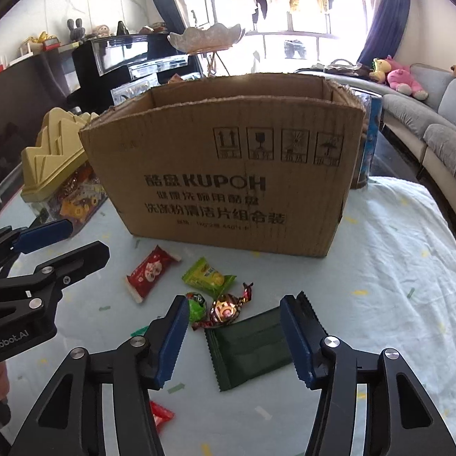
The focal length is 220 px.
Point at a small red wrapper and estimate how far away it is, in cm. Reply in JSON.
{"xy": [140, 282], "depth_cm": 19.1}
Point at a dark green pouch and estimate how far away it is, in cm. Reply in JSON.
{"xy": [247, 349], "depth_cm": 15.1}
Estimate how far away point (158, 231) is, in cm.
23.2
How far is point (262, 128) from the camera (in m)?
0.12
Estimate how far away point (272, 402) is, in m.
0.12
